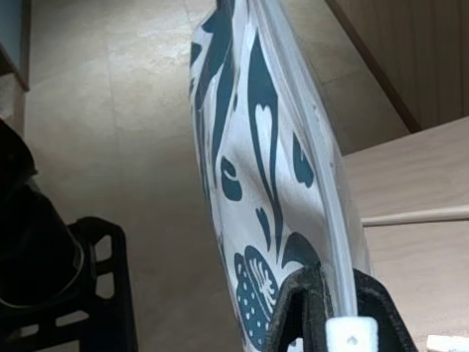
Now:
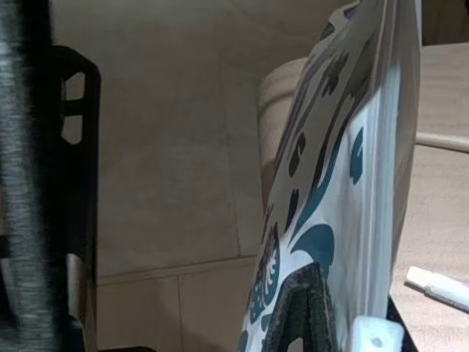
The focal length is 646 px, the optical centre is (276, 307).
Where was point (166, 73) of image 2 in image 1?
[198, 227]
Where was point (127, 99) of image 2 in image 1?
[167, 259]
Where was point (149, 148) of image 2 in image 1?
[193, 298]
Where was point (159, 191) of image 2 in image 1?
[209, 335]
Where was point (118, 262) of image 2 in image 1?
out of view
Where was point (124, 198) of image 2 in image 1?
[177, 349]
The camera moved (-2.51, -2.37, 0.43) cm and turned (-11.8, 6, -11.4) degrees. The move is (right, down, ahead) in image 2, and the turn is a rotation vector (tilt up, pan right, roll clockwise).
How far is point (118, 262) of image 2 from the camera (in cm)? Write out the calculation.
Same point in image 1: out of view, so can't triangulate
Depth by eye ≈ 126.8 cm
